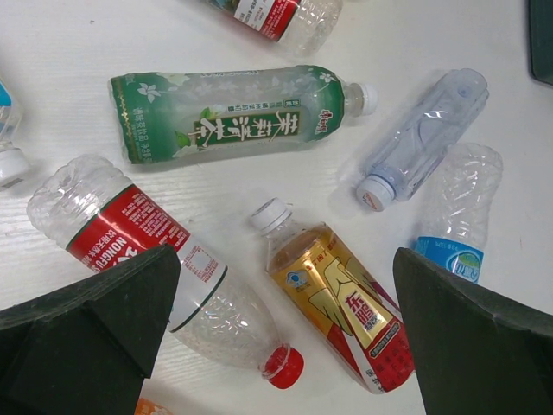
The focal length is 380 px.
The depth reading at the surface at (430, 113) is 0.355 meters.
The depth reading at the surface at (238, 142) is 0.292 meters.
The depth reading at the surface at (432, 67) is 0.420 meters.
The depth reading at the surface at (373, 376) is 0.294 meters.
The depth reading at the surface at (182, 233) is 0.269 meters.
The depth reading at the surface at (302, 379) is 0.340 meters.
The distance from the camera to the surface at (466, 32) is 0.442 meters.
